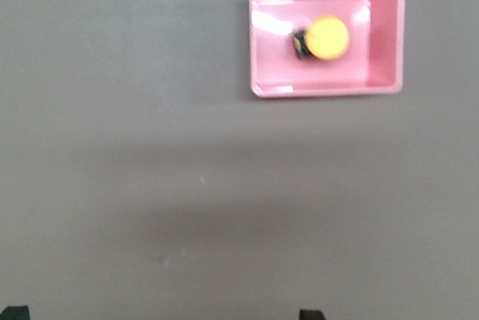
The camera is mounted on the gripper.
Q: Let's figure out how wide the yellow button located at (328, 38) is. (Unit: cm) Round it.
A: Something like 4 cm.
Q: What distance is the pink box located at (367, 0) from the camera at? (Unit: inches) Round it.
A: Maybe 19 in.
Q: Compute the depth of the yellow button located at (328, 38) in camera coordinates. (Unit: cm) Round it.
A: Looks like 42 cm.
